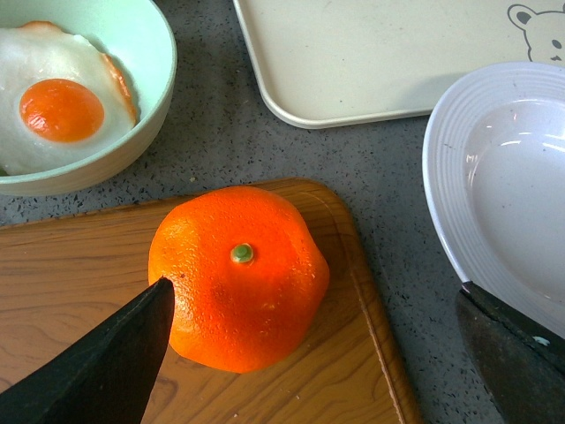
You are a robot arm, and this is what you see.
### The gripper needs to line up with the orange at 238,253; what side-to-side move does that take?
Left 2.3 cm

